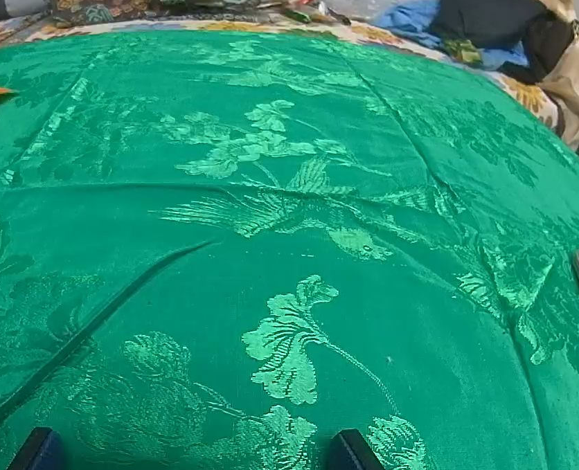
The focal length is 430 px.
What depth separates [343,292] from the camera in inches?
6.40

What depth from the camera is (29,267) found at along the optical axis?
148 mm

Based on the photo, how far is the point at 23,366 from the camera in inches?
4.51

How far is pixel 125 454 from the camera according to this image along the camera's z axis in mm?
101

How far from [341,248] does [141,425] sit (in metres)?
0.109

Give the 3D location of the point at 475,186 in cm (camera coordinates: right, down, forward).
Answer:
(11.7, -3.5, 25.2)

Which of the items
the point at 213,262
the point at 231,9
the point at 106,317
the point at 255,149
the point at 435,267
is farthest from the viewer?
the point at 231,9

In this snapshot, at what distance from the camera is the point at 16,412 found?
102 mm

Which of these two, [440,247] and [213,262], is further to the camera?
[440,247]

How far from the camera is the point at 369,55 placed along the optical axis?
45.5 centimetres

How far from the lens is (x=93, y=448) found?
3.93 inches

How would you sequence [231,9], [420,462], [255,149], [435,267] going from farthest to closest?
1. [231,9]
2. [255,149]
3. [435,267]
4. [420,462]

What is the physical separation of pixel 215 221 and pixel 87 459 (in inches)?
4.38

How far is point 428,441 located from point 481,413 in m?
0.026

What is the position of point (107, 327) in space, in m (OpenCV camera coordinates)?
(-0.061, 0.030, 0.132)

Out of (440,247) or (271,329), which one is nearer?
(271,329)

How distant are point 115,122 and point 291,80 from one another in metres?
0.151

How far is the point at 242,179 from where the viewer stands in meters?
0.212

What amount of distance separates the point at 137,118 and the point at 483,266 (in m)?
0.214

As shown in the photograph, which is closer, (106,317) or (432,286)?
(106,317)

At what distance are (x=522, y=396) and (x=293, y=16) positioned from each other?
0.927 m

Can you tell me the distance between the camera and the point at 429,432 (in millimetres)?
123

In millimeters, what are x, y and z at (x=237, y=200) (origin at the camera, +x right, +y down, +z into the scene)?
(-23, -16, 197)
